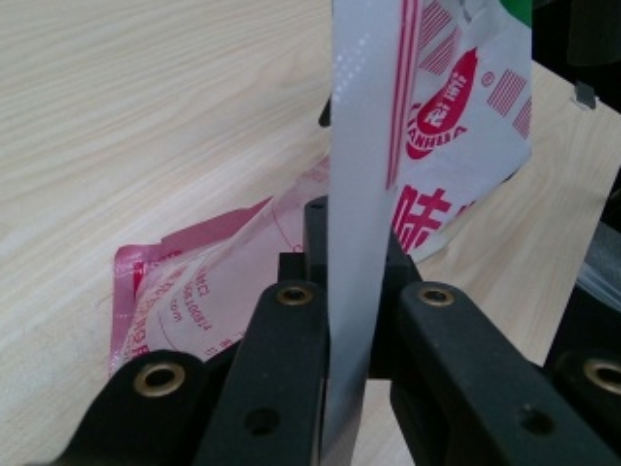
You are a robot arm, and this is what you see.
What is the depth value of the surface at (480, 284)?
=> 252 mm, roughly.
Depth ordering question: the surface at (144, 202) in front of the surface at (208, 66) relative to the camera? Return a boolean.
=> True
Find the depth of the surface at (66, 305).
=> About 181 mm from the camera.
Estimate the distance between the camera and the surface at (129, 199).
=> About 221 mm.
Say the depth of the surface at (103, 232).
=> It's roughly 206 mm from the lens.
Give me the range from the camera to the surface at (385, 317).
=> 82 mm, roughly.
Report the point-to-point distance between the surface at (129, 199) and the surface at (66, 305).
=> About 64 mm, straight-line.
